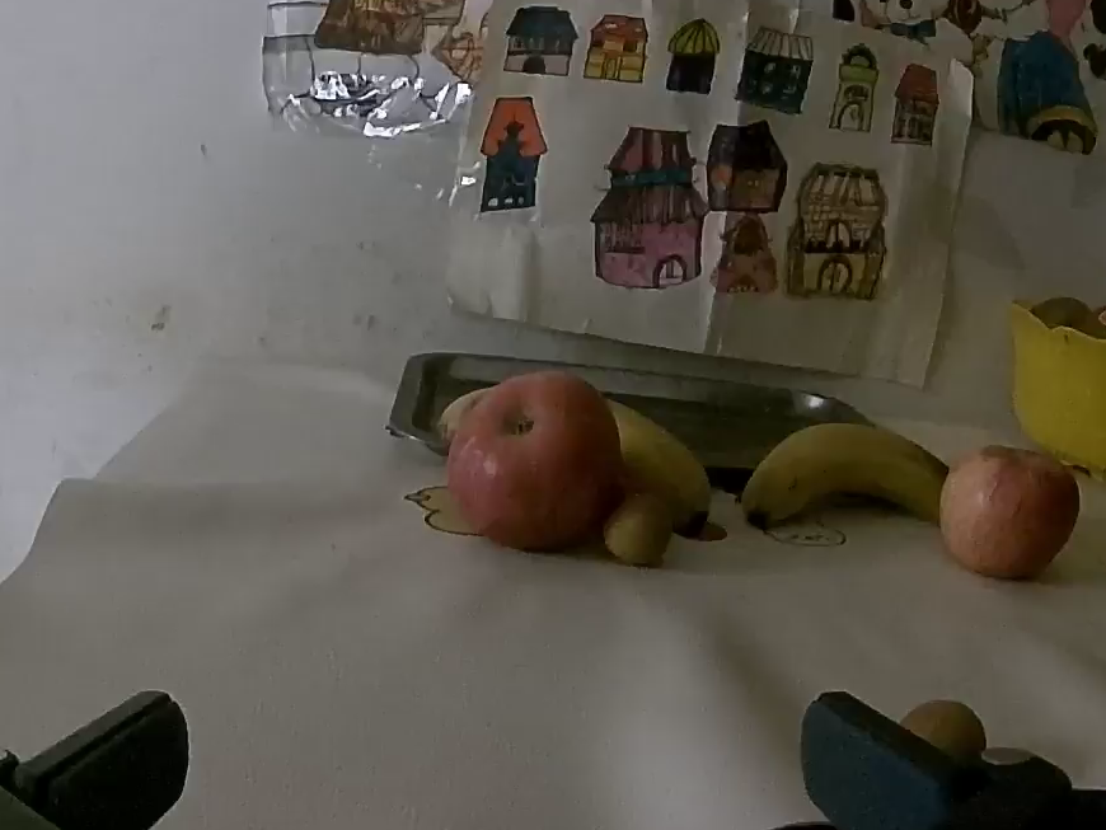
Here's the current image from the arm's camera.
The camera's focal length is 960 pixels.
Query: If the camera image is displayed rotated a half-turn, which side, right or left, would the apple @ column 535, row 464 be on relative to the banana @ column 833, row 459?
Result: right
Query: Which direction should the apple be nudged, left or right, to bring it sideways toward the banana in the picture?
Result: right
Query: Which border of the image, left or right, is nearer to the dark metal tray @ column 726, row 425?
Result: right
